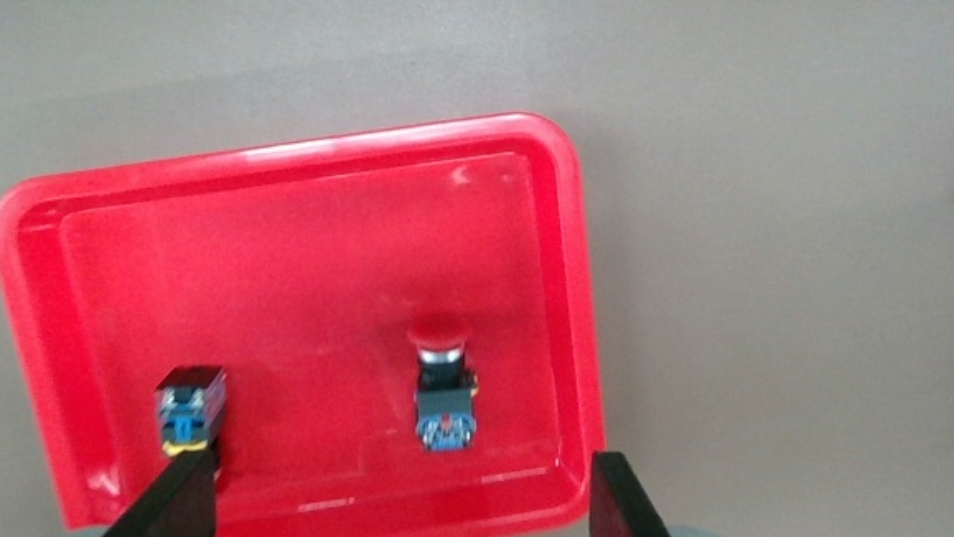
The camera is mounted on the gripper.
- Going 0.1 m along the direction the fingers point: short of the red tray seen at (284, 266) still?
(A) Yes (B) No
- A
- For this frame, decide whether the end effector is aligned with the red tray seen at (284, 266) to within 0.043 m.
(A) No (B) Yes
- A
